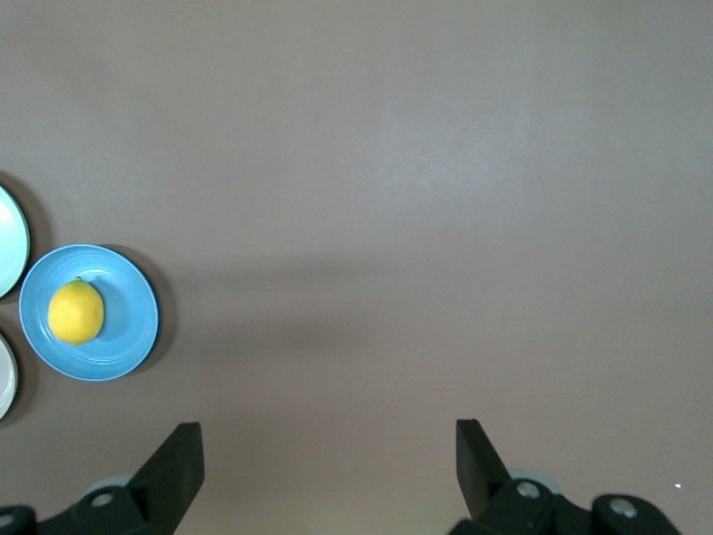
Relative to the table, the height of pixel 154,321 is two centimetres.
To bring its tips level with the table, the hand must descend forty-five centimetres.
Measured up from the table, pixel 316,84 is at zero centimetres.
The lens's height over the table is sixty centimetres.
